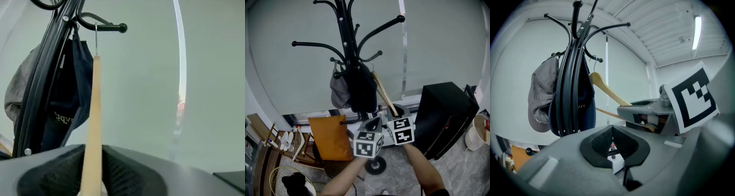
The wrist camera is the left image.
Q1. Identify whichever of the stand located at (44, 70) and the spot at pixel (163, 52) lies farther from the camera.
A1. spot at pixel (163, 52)

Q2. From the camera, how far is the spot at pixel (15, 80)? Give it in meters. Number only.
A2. 0.192

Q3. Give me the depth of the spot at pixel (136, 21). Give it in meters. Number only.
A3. 0.680

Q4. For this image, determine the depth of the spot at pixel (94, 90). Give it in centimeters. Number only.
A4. 13.4

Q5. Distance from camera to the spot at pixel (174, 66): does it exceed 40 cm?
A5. Yes.

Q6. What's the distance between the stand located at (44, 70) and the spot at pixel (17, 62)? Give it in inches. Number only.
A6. 40.9

